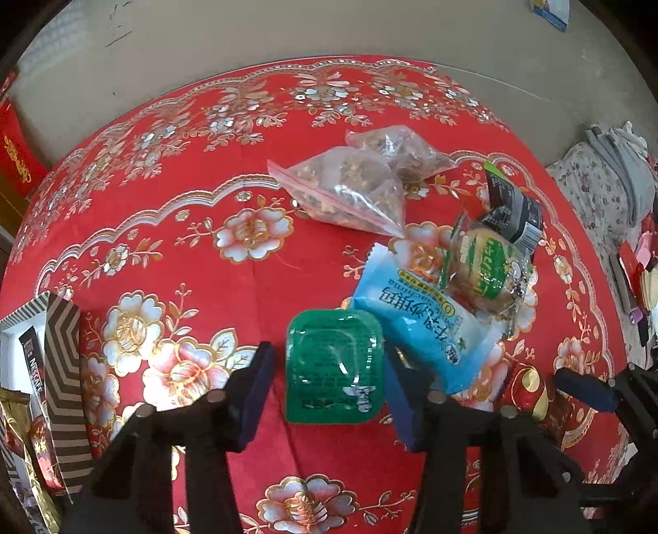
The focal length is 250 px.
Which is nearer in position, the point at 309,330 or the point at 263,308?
the point at 309,330

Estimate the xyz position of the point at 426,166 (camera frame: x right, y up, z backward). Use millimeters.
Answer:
(70, 81, -152)

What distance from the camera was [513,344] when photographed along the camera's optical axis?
124 mm

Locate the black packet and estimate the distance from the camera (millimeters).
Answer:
(512,210), 131 millimeters

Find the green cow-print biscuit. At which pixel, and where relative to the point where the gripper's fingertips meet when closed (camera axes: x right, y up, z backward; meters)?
(487,267), offset (0.091, 0.043, 0.010)

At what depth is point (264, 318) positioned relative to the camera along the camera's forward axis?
13.3cm

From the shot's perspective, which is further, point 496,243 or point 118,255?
point 118,255

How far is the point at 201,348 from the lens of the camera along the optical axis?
0.413 ft

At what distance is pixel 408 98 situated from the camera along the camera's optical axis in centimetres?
23.4

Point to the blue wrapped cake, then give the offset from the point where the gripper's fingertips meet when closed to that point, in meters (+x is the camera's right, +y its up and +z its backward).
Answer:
[420,325], offset (0.043, 0.015, 0.023)

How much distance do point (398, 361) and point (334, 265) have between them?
69 mm

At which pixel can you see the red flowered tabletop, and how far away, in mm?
(198,255), 149 mm

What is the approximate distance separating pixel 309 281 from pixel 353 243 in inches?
1.42

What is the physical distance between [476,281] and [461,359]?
43 mm

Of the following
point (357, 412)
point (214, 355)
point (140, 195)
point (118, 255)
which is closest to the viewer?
point (357, 412)

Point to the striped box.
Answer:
[62, 370]

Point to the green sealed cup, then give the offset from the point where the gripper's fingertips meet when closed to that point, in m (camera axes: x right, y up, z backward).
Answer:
(334, 366), offset (0.004, -0.001, 0.026)

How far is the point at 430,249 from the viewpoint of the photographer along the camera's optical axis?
5.90 inches

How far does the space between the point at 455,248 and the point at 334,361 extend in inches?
3.46

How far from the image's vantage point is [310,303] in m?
0.14

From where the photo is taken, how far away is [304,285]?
0.461 feet

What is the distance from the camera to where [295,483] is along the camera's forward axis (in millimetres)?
98

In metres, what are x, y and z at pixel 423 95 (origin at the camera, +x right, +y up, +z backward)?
(0.127, 0.241, -0.241)
